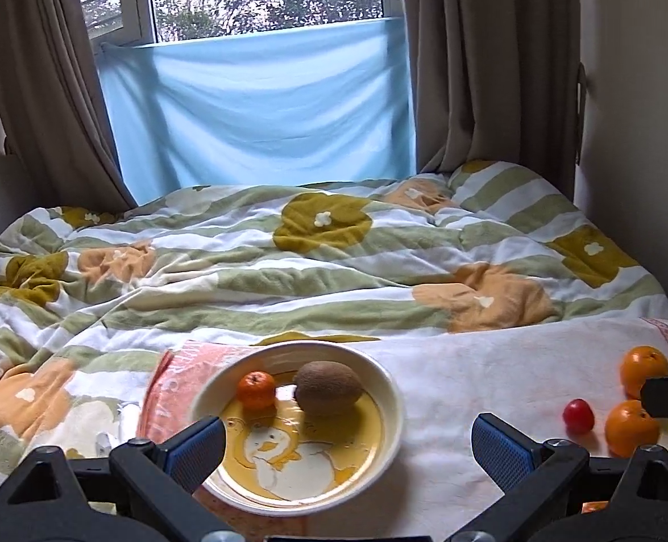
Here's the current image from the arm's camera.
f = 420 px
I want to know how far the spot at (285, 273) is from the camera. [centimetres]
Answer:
The depth is 93.7 cm.
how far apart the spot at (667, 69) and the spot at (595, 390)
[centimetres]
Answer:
About 103.5 cm apart.
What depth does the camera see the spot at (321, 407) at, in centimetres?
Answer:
36.7 cm.
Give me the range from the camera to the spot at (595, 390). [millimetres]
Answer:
The camera is 376 mm from the spot at (595, 390).
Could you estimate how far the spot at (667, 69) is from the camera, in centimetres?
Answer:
79.6 cm or so.
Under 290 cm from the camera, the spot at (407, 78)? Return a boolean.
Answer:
True
